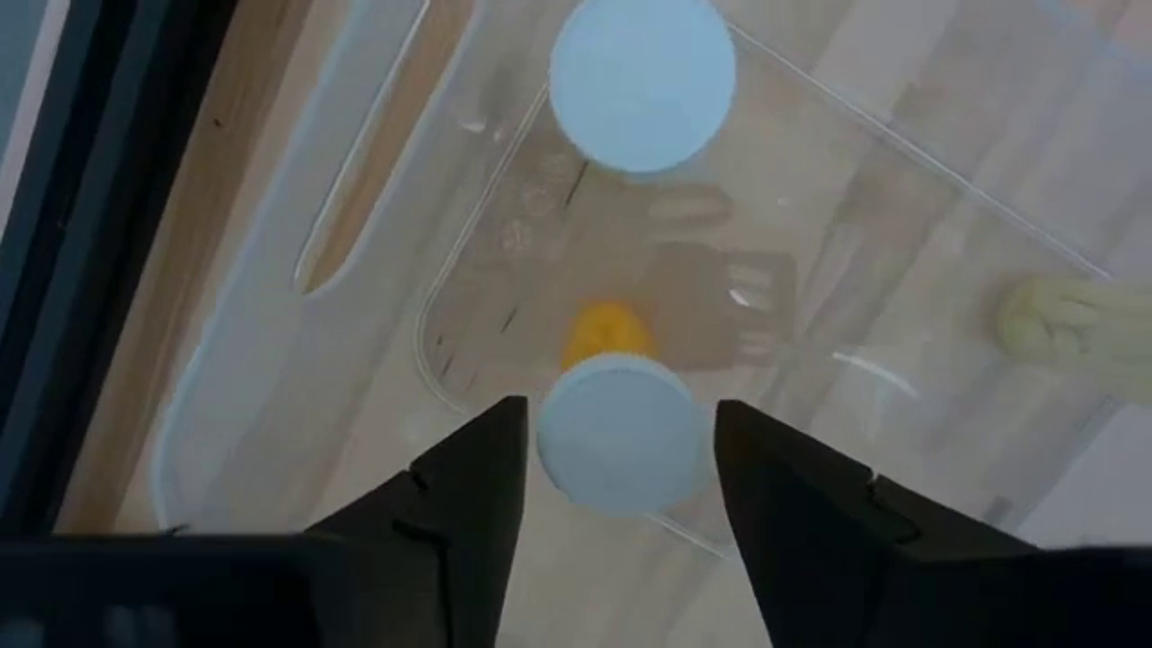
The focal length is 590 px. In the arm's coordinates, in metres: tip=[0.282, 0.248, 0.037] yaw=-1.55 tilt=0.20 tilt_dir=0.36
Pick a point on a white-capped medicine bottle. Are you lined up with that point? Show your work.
White-capped medicine bottle: at (621, 432)
Going straight down, the gripper lands at: (634, 431)
Gap right in the picture ≈ -0.003 m
Gap up in the picture ≈ 0.007 m
Picture right, in the arm's axes = (cos(yaw), sin(yaw)) = (cos(-1.55), sin(-1.55)) = (0.021, -1.000)
Picture up, in the arm's axes = (-sin(yaw), cos(yaw)) = (1.000, 0.021)
Move = gap right × picture right + gap up × picture up = -0.003 × (0.021, -1.000) + 0.007 × (1.000, 0.021) = (0.007, 0.003) m
Goal = tip + move = (0.282, 0.248) + (0.007, 0.003) = (0.289, 0.251) m
Length of the move = √(0.007² + 0.003²) = 0.008 m
Lined up (within 0.02 m)? 0.008 < 0.02, so yes
